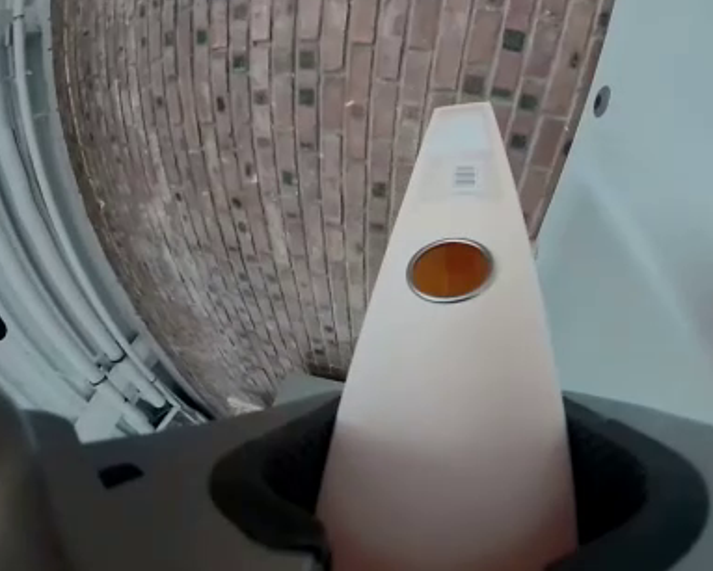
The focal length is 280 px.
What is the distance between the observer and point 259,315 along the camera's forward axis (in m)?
1.12

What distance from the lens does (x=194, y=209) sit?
874 mm

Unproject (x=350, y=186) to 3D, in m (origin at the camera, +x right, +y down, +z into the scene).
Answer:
(-0.020, -0.234, 0.665)

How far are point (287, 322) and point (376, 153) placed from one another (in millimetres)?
725

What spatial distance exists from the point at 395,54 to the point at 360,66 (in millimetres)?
76

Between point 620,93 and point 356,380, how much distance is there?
524mm

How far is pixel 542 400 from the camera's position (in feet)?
0.24

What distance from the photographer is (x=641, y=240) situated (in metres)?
0.22

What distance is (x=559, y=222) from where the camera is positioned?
461mm

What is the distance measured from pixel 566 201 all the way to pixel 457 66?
0.35 metres

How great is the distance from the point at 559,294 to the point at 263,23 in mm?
842

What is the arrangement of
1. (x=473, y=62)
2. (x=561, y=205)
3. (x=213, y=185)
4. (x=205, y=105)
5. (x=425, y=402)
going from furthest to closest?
1. (x=213, y=185)
2. (x=205, y=105)
3. (x=561, y=205)
4. (x=473, y=62)
5. (x=425, y=402)

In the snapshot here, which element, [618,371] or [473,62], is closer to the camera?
[618,371]

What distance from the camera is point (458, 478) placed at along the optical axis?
0.229 feet

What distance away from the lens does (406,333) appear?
4.16 inches

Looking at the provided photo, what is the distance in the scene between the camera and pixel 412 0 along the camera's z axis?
372 mm

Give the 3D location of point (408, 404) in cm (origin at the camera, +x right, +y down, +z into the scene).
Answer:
(1.6, 4.0, 9.1)

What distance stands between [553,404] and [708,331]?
9.62 inches

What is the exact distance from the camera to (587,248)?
0.35 metres

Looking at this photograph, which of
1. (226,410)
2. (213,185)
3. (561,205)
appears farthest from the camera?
(226,410)

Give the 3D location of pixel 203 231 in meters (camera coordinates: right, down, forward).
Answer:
(-0.505, -0.164, 0.921)

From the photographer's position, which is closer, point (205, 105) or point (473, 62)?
point (473, 62)

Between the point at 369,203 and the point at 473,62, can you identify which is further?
the point at 369,203
